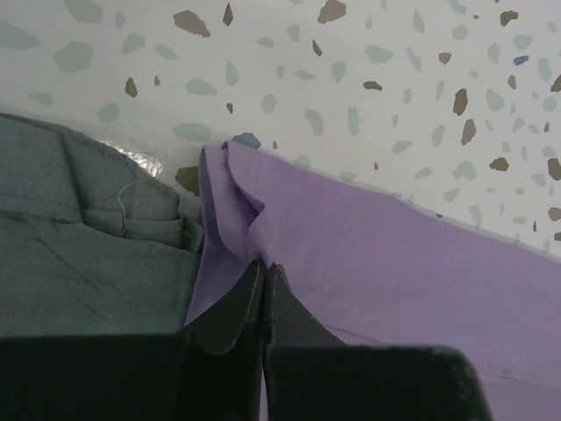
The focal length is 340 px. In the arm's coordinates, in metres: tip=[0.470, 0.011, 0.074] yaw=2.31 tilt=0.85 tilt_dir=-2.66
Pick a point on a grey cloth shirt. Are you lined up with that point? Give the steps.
Grey cloth shirt: pixel (79, 276)
Where the gripper would land if it went straight down: (243, 251)
Gap right in the image ≈ -0.080 m
Gap up in the image ≈ -0.004 m
Image right, in the arm's axes = (cos(yaw), sin(yaw)) = (cos(2.31), sin(2.31)) = (-0.674, 0.739)
Image up, in the arm's axes = (-sin(yaw), cos(yaw)) = (-0.739, -0.674)
Move = gap right · image right + gap up · image up = -0.080 · (-0.674, 0.739) + (-0.004) · (-0.739, -0.674) = (0.057, -0.056) m
Target = tip + move = (0.470, 0.011) + (0.057, -0.056) = (0.527, -0.045) m
Distance to move = √(0.057² + (-0.056)²) = 0.080 m
Lined up (within 0.02 m)? 0.080 ≥ 0.02, so no
